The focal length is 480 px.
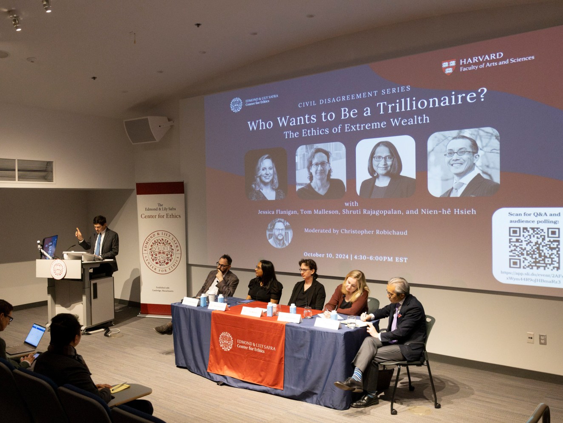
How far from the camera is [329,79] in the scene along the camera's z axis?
5.60 m

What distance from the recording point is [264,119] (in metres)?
6.17

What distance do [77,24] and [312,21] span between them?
2.42m

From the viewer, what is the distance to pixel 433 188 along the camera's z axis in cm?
491

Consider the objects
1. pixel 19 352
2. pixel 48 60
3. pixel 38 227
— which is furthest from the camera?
pixel 38 227

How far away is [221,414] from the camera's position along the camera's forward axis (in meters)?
3.81

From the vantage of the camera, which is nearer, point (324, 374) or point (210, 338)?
point (324, 374)

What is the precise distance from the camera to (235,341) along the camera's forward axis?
14.3 feet

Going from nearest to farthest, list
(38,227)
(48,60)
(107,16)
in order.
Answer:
(107,16)
(48,60)
(38,227)

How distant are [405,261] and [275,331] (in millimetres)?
1785

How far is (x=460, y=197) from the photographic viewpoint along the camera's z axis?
4.76 meters

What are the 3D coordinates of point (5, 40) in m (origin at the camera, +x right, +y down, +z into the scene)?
(-2.82, -1.74, 4.81)

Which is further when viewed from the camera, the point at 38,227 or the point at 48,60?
the point at 38,227

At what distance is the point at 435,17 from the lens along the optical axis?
499cm

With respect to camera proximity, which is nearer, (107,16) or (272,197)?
(107,16)

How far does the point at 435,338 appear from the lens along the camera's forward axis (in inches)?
200

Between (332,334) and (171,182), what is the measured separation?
431cm

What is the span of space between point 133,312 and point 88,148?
2.72m

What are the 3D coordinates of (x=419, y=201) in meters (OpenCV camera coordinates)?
(1.45, -0.11, 5.00)

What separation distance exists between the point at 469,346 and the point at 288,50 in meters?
4.09

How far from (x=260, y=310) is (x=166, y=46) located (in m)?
3.29

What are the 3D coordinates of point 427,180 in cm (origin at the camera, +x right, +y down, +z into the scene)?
(151, -32, 494)

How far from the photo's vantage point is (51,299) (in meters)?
6.43
